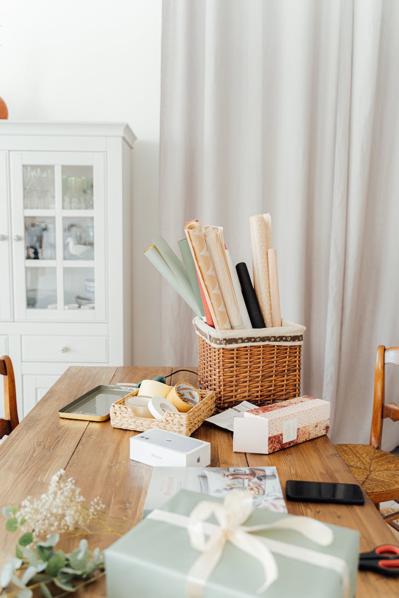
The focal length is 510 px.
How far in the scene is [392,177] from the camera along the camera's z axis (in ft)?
8.70

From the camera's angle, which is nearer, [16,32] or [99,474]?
[99,474]

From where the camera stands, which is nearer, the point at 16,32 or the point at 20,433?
the point at 20,433

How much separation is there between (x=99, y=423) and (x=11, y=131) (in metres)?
1.61

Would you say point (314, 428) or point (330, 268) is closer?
point (314, 428)

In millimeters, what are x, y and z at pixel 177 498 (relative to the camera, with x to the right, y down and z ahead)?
(-28, 260, 669)

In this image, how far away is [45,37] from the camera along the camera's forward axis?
2.62 m

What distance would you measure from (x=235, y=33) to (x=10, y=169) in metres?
1.26

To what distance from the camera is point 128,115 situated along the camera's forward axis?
2.69 meters

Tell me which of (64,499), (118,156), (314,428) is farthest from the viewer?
(118,156)

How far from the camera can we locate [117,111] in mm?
2680

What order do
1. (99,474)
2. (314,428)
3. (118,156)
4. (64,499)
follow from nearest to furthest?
(64,499)
(99,474)
(314,428)
(118,156)

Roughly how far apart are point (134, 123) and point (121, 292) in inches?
37.4

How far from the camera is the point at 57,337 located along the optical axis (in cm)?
239

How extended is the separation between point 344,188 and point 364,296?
1.87 feet

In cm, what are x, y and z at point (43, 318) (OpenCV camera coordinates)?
(-73, 9, 238)

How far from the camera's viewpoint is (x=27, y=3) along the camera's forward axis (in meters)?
2.60

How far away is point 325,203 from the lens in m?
2.62

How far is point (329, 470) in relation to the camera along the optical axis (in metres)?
0.97

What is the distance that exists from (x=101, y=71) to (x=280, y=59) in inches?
35.8

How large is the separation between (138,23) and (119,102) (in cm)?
40

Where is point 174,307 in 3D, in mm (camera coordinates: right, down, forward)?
(-127, 45, 2578)

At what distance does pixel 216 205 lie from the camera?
2551 mm
